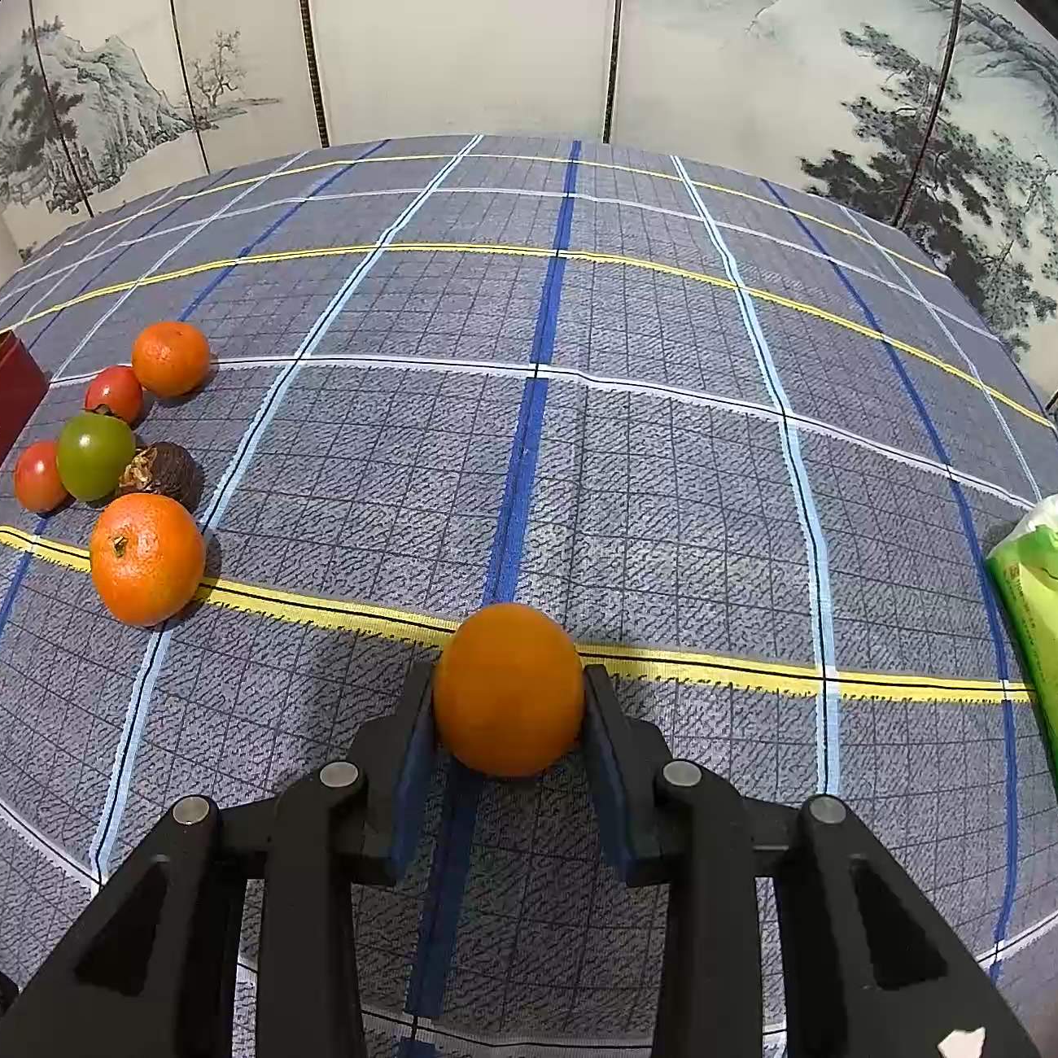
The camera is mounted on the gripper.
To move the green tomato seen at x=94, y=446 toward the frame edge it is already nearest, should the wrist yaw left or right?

right

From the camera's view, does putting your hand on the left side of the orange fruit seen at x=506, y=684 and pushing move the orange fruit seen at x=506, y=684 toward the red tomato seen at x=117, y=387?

no

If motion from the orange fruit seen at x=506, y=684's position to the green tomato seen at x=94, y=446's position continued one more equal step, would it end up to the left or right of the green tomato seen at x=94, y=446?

left

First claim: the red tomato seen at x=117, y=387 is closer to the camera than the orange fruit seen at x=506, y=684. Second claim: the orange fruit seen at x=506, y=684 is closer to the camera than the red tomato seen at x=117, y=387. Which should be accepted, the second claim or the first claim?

the second claim

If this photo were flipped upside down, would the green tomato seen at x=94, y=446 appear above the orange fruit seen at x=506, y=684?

no

